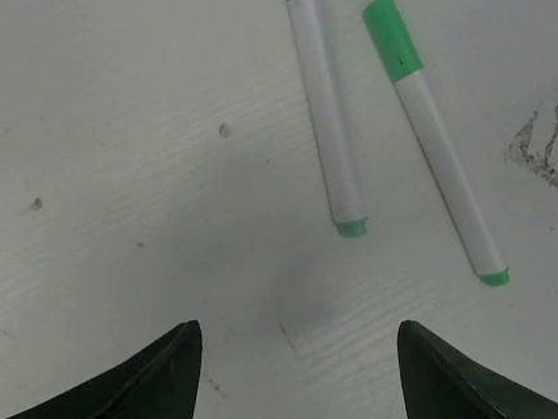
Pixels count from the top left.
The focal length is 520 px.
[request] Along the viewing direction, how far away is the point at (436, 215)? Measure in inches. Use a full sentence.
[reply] In camera coordinates, the point at (436, 215) has a depth of 8.3 in.
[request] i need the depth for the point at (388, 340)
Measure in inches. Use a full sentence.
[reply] Seen from the camera, the point at (388, 340) lies at a depth of 8.3 in.
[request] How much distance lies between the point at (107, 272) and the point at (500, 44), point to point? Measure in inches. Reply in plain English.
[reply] Straight-line distance, the point at (107, 272) to the point at (500, 44): 7.1 in.
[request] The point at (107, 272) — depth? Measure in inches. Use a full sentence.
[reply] The z-distance from the camera to the point at (107, 272) is 7.9 in.
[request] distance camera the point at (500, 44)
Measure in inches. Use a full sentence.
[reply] The point at (500, 44) has a depth from the camera of 8.2 in.
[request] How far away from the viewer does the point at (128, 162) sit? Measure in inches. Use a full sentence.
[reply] The point at (128, 162) has a depth from the camera of 7.8 in.
